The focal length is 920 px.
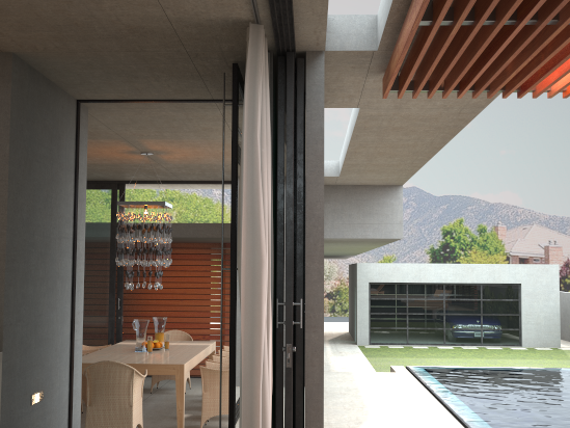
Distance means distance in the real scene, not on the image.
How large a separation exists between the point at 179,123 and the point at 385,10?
13.6 feet

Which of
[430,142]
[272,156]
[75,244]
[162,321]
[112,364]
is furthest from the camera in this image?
[162,321]

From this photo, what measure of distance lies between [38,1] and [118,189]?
409 inches

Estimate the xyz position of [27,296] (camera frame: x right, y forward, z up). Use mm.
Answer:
(-1884, 6691, -603)

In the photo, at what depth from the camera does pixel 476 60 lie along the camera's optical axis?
612 cm

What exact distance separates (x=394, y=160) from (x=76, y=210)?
5.49m

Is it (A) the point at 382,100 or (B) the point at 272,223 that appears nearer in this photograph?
(B) the point at 272,223

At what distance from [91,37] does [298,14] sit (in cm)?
144

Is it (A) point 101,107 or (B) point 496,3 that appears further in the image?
(A) point 101,107

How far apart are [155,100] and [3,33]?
2329 millimetres

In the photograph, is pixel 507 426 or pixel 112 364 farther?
pixel 507 426

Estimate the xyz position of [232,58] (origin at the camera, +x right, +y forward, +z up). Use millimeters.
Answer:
(-375, 6466, 1101)

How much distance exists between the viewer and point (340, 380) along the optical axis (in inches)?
597

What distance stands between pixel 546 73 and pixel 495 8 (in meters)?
1.28

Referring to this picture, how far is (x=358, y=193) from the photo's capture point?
15851mm

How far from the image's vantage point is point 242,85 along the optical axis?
6.99m

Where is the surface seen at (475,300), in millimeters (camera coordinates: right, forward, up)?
(6451, 31430, -2936)

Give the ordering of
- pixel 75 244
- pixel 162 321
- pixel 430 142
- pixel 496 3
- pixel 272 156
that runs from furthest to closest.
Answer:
1. pixel 162 321
2. pixel 430 142
3. pixel 75 244
4. pixel 272 156
5. pixel 496 3

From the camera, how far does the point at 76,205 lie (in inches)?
315

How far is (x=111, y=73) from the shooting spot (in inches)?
274

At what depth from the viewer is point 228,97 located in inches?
311

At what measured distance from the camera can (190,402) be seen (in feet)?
40.2

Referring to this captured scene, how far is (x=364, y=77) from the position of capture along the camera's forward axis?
7079 millimetres
